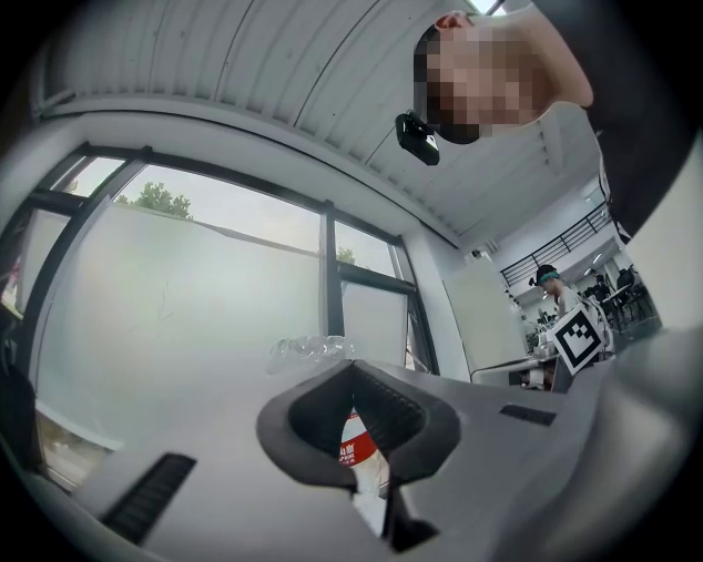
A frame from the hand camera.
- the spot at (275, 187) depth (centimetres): 116
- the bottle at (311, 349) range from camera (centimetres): 31
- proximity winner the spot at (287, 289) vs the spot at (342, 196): spot at (287, 289)
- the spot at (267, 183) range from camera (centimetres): 113
